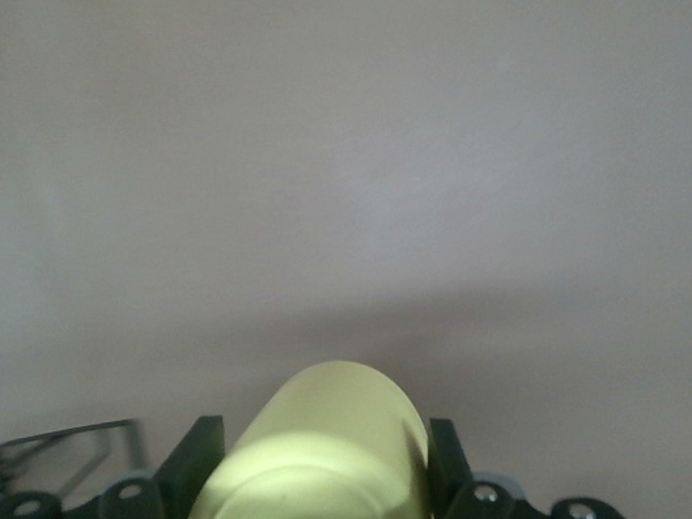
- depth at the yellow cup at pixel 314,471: 117 mm.
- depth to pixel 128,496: 112 mm.
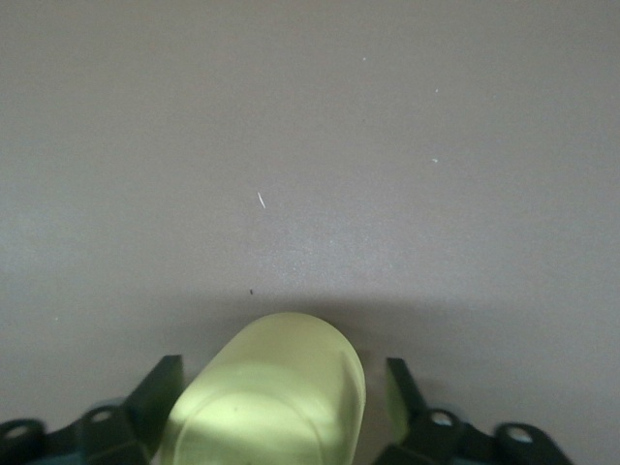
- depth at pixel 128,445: 94 mm.
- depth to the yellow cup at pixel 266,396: 109 mm.
